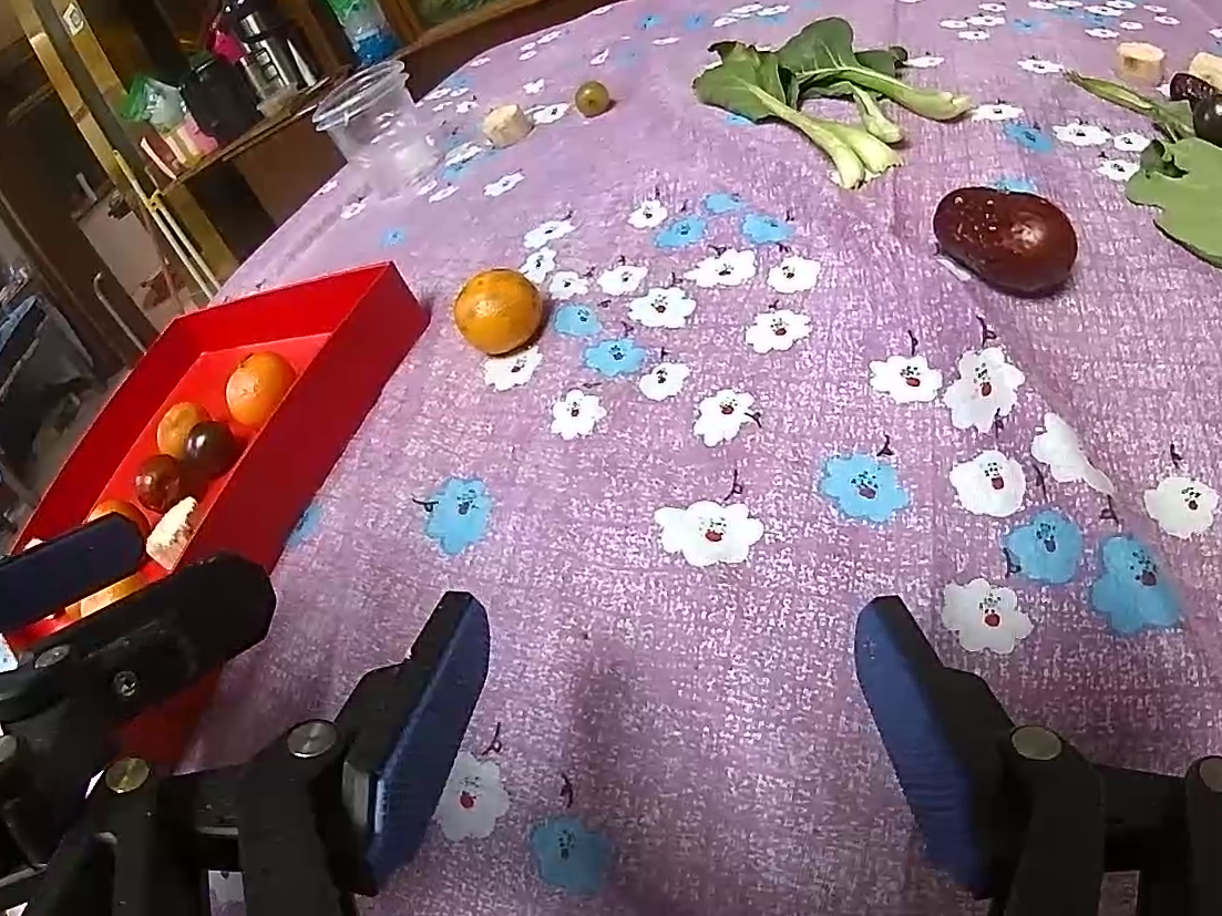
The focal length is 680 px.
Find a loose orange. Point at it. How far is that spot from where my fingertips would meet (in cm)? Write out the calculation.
Where the fingertips would meet: pixel (675, 612), depth ≈ 12.9 cm
Loose orange: pixel (499, 310), depth ≈ 23.9 cm
Forward = object depth − fingertip depth = 23.9 − 12.9 = 11.0 cm
Right of the fingertips ≈ -6.3 cm
Down from the fingertips ≈ -7.8 cm
Distance = √(forward² + right² + down²) = √(11.0² + (-6.3)² + (-7.8)²) = 14.9 cm
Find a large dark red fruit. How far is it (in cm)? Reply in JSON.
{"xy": [1006, 238], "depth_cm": 17.9}
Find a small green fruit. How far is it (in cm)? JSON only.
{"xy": [592, 98], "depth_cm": 40.3}
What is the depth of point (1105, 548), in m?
0.122
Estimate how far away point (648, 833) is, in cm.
12.3
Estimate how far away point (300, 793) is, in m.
0.061
